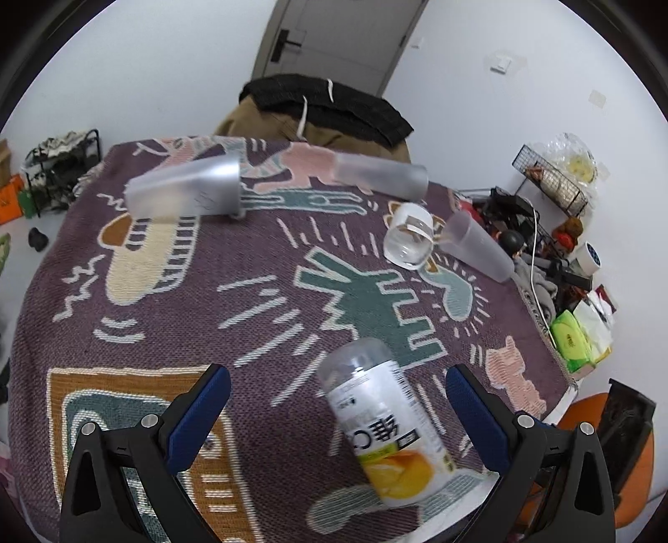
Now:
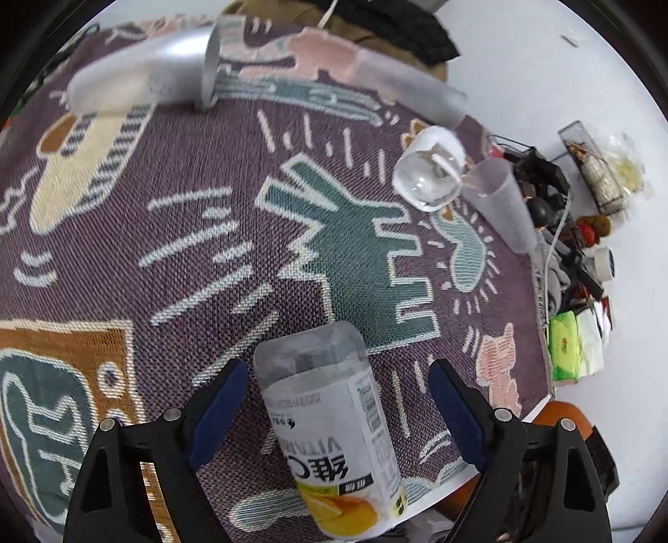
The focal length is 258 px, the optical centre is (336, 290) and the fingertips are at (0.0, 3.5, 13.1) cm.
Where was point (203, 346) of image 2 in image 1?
[276, 378]
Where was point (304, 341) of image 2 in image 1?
[349, 351]
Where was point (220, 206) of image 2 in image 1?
[271, 287]
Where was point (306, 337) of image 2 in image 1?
[349, 348]
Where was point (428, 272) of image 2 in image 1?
[427, 312]
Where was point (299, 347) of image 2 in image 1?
[346, 358]
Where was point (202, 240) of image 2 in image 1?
[263, 310]
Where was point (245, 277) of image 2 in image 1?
[299, 331]
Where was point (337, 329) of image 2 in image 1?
[370, 341]
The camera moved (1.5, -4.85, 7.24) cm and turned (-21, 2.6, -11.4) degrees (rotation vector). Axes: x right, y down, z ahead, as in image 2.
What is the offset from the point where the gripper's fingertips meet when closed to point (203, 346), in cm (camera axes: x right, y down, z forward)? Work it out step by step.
Same point in image 1: (276, 378)
Lens distortion: noticeable, but triangulation still works here
With the camera's turn undone = (276, 378) rotated by (21, -2.6, 11.4) degrees = (260, 267)
Shift in y = 267 − 346 = -79 px
Pixels from centre = 267 − 290 = -23 px
Depth = (focal length × move down − pixels from centre × move ahead) / shift = (258 × (-4.85) − (-23) × 7.24) / (-79) = (-1251.3 − (-166.52)) / (-79) = -1084.78 / (-79) = 13.7 cm
Right of the camera ≈ -7.9 cm
Down from the camera ≈ 3.3 cm
Offset = (right, down, depth) − fingertips = (-7.9, 3.3, 13.7) − (0.0, 3.5, 13.1) = (-7.9, -0.2, 0.6) cm
Between the fingers? no
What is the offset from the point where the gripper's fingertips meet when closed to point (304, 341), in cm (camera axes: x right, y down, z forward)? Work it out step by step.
Same point in image 1: (349, 351)
Lens distortion: small
With the camera's turn undone = (349, 351) rotated by (21, -2.6, 11.4) degrees = (334, 256)
Shift in y = 256 − 341 = -85 px
Pixels from centre = 256 − 290 = -34 px
Depth = (focal length × move down − pixels from centre × move ahead) / shift = (258 × (-4.85) − (-34) × 7.24) / (-85) = (-1251.3 − (-246.16)) / (-85) = -1005.14 / (-85) = 11.8 cm
Right of the camera = (x − centre x) × depth / focal length = (304 − 336) × 11.8 / 258 = -1.5 cm
Down from the camera = (y − centre y) × depth / focal length = (341 − 290) × 11.8 / 258 = 2.3 cm
Offset = (right, down, depth) − fingertips = (-1.5, 2.3, 11.8) − (0.0, 3.5, 13.1) = (-1.5, -1.2, -1.3) cm
Between the fingers? maybe
